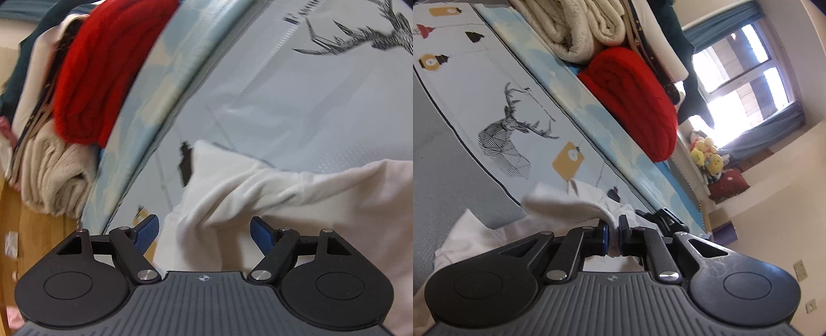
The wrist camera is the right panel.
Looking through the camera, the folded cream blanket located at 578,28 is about 597 mm away.
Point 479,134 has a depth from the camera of 280 mm.
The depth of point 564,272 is 62 mm.
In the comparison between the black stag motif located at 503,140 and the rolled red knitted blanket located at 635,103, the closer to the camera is the black stag motif.
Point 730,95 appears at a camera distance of 2007 mm.
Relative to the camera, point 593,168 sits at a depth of 537 mm.
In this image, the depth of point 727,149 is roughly 1926 mm.
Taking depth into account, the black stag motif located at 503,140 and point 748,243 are 1875 mm apart.
